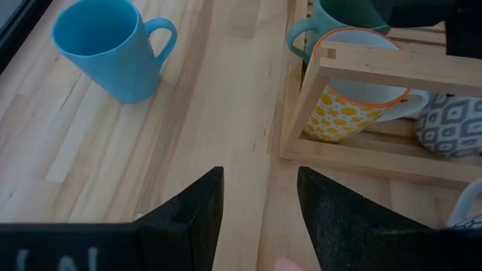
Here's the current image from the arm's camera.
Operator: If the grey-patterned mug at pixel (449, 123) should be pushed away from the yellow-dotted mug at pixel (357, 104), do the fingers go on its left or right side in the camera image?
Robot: left
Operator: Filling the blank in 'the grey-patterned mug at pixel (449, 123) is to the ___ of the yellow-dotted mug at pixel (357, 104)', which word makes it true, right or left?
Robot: right
